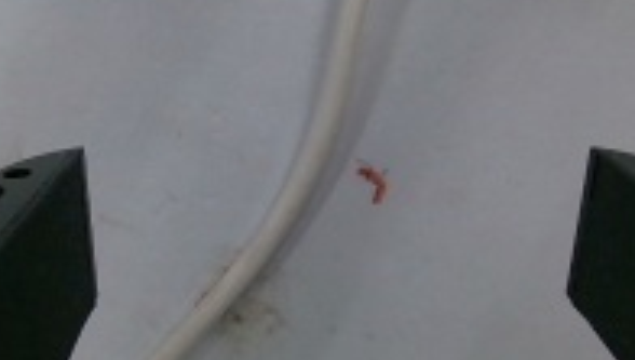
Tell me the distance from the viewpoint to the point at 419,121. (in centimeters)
It's 20.1 centimeters away.
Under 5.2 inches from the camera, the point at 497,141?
No
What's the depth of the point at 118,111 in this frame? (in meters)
Somewhere near 0.202 meters.
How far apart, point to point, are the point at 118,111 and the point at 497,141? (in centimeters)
Approximately 10.9 centimeters.
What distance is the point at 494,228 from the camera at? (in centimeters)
It's 20.3 centimeters away.
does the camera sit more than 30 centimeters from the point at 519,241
No
